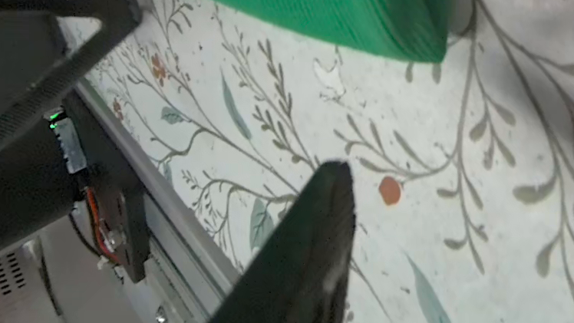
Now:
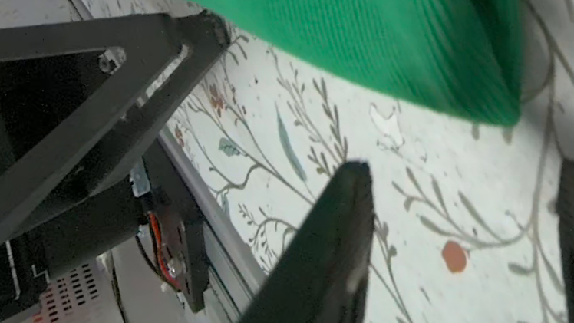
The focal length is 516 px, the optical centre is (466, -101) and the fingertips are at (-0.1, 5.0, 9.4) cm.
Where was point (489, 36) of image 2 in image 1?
out of view
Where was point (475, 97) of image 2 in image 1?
[409, 40]
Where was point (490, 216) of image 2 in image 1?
[421, 149]
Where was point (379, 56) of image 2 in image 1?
[322, 5]
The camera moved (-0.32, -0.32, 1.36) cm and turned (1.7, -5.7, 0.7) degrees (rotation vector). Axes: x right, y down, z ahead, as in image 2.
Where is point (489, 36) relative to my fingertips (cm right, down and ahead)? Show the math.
In image 1: out of view, so can't triangulate
Estimated depth ~ 9.9 cm
Right of the camera = (x - centre x) * depth / focal length = (489 - 466) * 9.9 / 516 = 0.4 cm
Down from the camera = (y - centre y) * depth / focal length = (36 - (-101)) * 9.9 / 516 = 2.6 cm
Offset = (right, down, depth) - fingertips = (0.4, 2.6, 9.9) - (-0.1, 5.0, 9.4) = (0.5, -2.4, 0.5) cm
Would the fingertips close on that exact spot? no
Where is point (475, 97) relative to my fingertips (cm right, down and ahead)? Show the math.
In image 1: (409, 40)
Lens distortion: small
Without the rotation = (409, 40) rotated by (-1.7, 5.7, -0.7) degrees = (462, 56)
Shift in y = 56 - 97 = -41 px
Pixels from centre = 56 - (-101) = 157 px
Depth = (focal length * move down - pixels from centre * move ahead) / shift = (516 * (-0.32) - 157 * 1.36) / (-41) = (-165.12 - 213.52) / (-41) = -378.64 / (-41) = 9.2 cm
Right of the camera ~ 0.2 cm
Down from the camera ~ 3.3 cm
Offset = (right, down, depth) - fingertips = (0.2, 3.3, 9.2) - (-0.1, 5.0, 9.4) = (0.3, -1.7, -0.2) cm
Would the fingertips close on that exact spot? maybe
